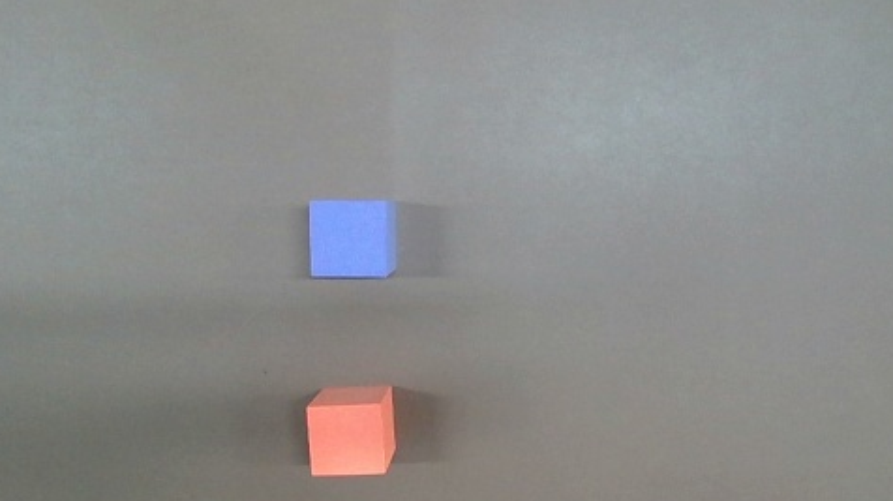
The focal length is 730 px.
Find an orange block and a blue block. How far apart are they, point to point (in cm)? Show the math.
Orange block: pixel (353, 438), depth ≈ 60.1 cm
Blue block: pixel (353, 231), depth ≈ 57.1 cm
Offset across the image ≈ 16.8 cm
Depth offset = 60.1 − 57.1 = 3.0 cm
Total distance = √(offset across the image² + depth offset²) = √(16.8² + 3.0²) = 17.1 cm
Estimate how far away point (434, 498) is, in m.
0.673
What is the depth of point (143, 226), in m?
0.630
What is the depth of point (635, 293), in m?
0.641
